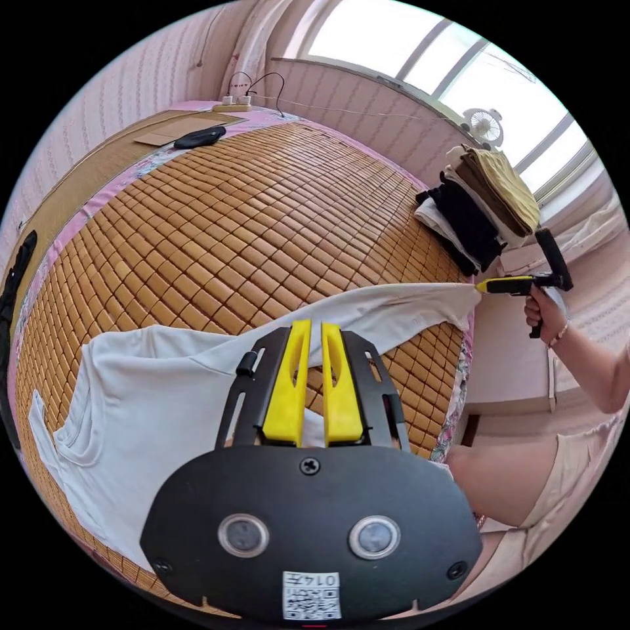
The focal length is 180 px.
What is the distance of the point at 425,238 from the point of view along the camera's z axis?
45.7 centimetres

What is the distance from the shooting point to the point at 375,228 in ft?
1.295

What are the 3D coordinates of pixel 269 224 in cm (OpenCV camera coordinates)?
(-8.7, -17.8, 30.7)

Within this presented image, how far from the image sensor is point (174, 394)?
176 mm

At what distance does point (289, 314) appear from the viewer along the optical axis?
25.6 centimetres

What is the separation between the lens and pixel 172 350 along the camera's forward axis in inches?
7.44

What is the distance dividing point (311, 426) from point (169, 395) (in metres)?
0.185

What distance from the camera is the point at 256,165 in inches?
14.32

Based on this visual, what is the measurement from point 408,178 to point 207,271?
89.0 cm

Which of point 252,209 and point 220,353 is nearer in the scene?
point 220,353

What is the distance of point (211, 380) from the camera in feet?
0.646

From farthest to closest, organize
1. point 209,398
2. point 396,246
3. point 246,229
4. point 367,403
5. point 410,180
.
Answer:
point 410,180 → point 396,246 → point 246,229 → point 209,398 → point 367,403

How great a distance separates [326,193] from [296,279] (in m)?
0.271

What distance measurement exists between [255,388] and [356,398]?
0.144ft

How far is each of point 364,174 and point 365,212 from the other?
0.233 metres

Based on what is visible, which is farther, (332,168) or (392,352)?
(332,168)

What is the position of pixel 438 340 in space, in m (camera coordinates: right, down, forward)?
(0.261, 0.042, 0.346)

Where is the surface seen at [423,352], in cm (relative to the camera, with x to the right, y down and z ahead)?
(21.0, 6.2, 32.4)

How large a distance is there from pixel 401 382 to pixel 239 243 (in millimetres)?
362

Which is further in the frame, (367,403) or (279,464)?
(367,403)

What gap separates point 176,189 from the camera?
0.905 feet

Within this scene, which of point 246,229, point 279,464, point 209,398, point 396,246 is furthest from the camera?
point 396,246

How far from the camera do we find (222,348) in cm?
21.4
